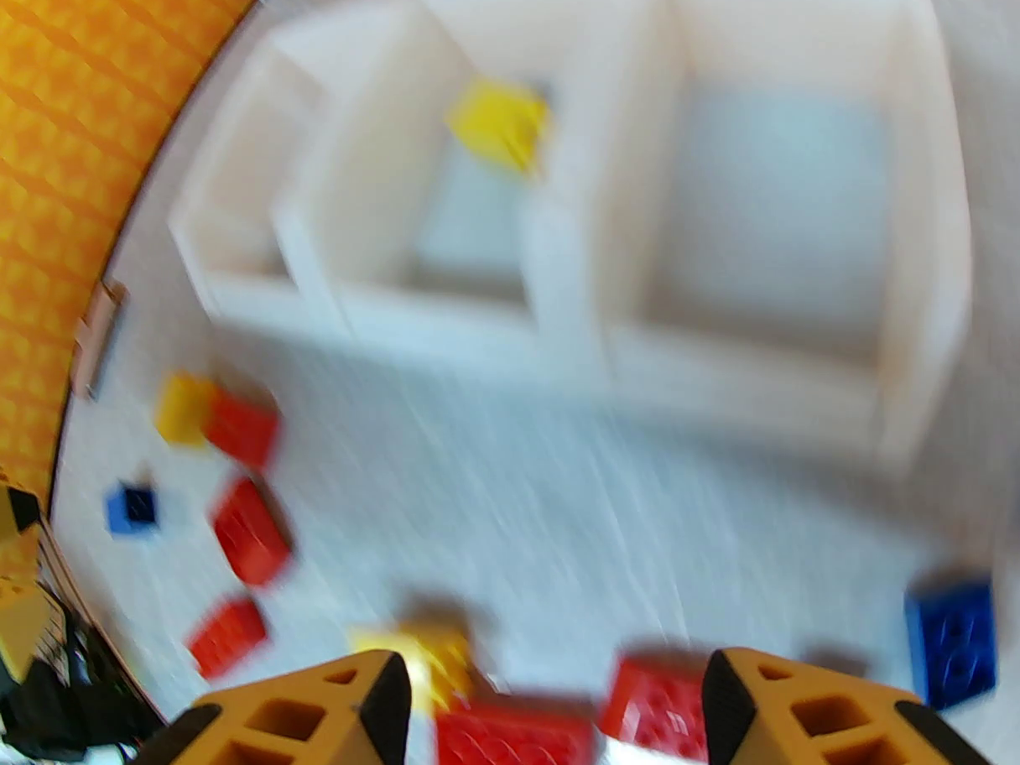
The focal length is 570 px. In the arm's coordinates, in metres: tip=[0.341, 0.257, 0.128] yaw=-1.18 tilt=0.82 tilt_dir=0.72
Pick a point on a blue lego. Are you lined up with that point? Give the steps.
Blue lego: at (952, 620)
Spot straight below the gripper: (656, 595)
Error right in the picture ≈ 0.112 m
Error up in the picture ≈ -0.019 m
Picture right, in the arm's axes = (cos(yaw), sin(yaw)) = (cos(-1.18), sin(-1.18)) = (0.381, -0.925)
Picture up, in the arm's axes = (-sin(yaw), cos(yaw)) = (0.925, 0.381)
Move = error right × picture right + error up × picture up = 0.112 × (0.381, -0.925) + (-0.019) × (0.925, 0.381) = (0.025, -0.111) m
Goal = tip + move = (0.341, 0.257) + (0.025, -0.111) = (0.366, 0.146) m
Distance to move = √(0.025² + (-0.111)²) = 0.114 m
Lined up (within 0.02 m)? 0.114 ≥ 0.02, so no
